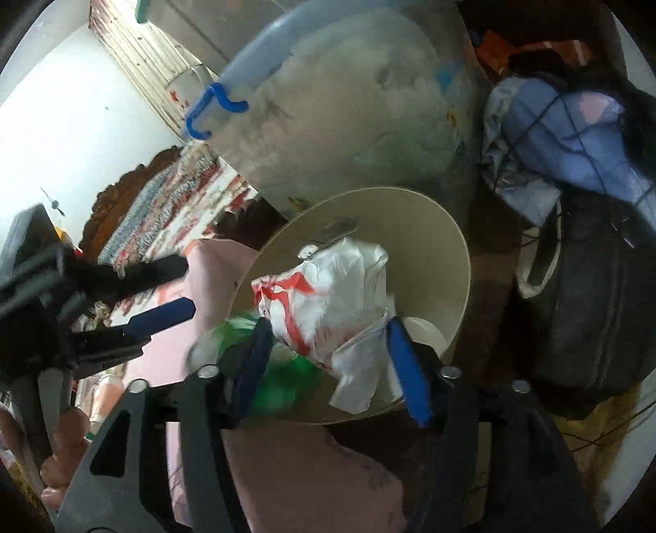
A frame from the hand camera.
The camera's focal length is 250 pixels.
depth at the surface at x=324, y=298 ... 11 cm.
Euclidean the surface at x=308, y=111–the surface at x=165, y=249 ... 98 cm.
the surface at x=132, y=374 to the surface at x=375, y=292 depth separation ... 16 cm.
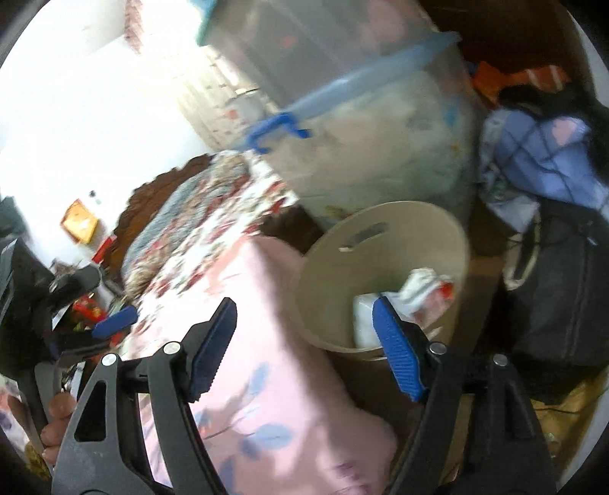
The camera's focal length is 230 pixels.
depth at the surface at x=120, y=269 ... 185 cm.
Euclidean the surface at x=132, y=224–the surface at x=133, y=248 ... 32 cm.
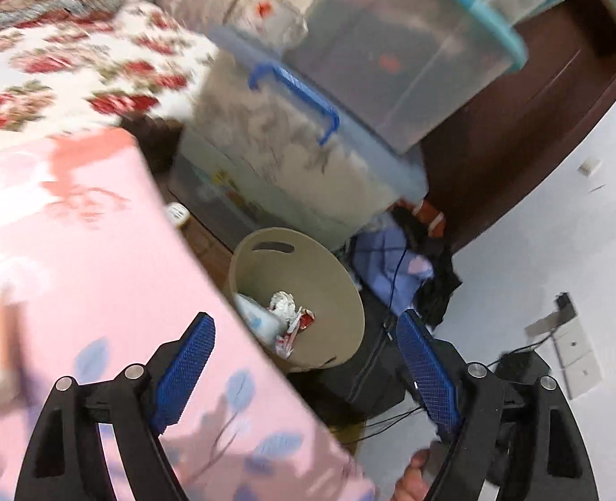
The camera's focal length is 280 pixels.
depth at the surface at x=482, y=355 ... 64 cm.
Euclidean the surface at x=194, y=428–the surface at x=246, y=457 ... 5 cm.
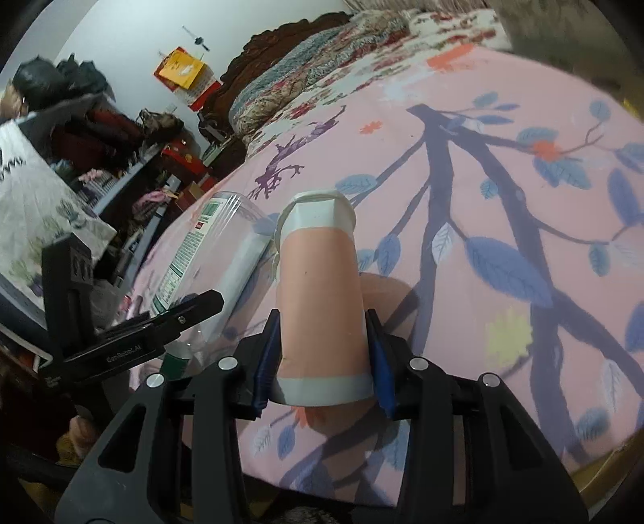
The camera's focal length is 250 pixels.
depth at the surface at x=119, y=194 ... 120 cm.
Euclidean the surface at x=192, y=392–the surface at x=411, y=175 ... 19 cm.
